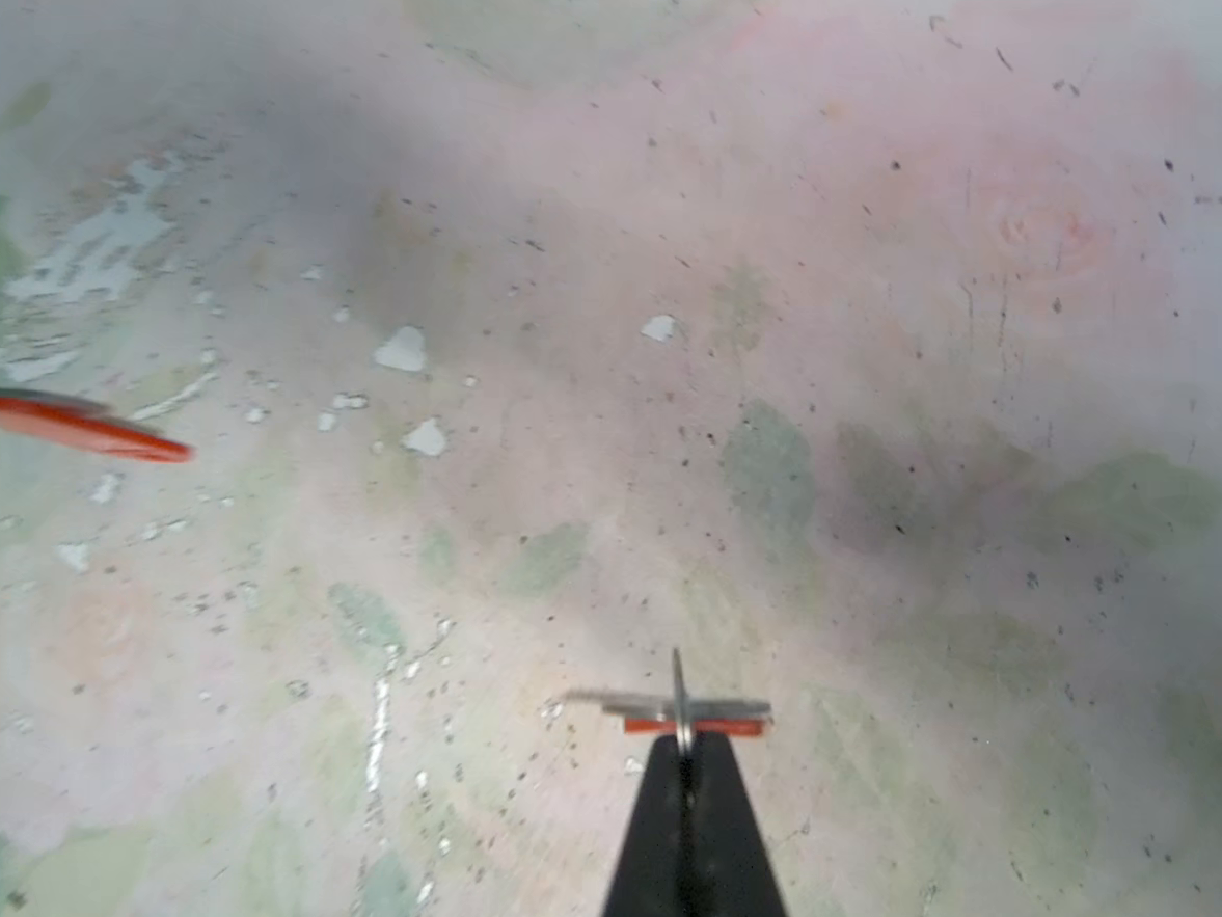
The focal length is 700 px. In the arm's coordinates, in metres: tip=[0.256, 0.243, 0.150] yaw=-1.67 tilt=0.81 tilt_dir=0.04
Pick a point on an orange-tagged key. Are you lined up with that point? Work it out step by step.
Orange-tagged key: at (59, 420)
Spot straight below the gripper: (742, 686)
Gap right in the picture ≈ -0.272 m
Gap up in the picture ≈ 0.094 m
Picture right, in the arm's axes = (cos(yaw), sin(yaw)) = (cos(-1.67), sin(-1.67)) = (-0.099, -0.995)
Picture up, in the arm's axes = (-sin(yaw), cos(yaw)) = (0.995, -0.099)
Move = gap right × picture right + gap up × picture up = -0.272 × (-0.099, -0.995) + 0.094 × (0.995, -0.099) = (0.120, 0.261) m
New position = tip + move = (0.256, 0.243) + (0.120, 0.261) = (0.376, 0.504) m
Length of the move = √(0.120² + 0.261²) = 0.287 m
Lined up (within 0.02 m)? 0.287 ≥ 0.02, so no
